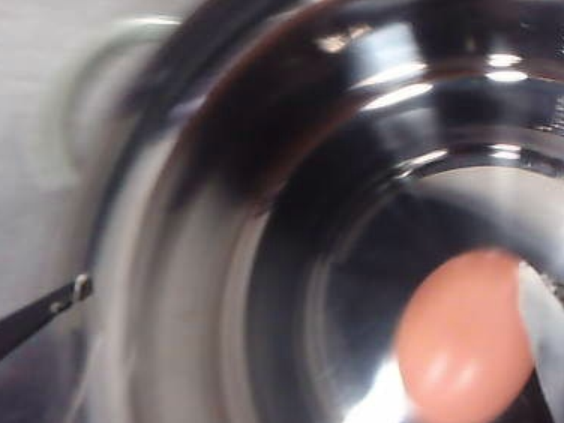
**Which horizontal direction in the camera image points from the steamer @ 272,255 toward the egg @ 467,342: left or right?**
right

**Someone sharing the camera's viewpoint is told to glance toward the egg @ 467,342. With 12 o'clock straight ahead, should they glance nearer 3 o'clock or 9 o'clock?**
3 o'clock

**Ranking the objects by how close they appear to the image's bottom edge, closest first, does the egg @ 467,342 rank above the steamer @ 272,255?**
yes

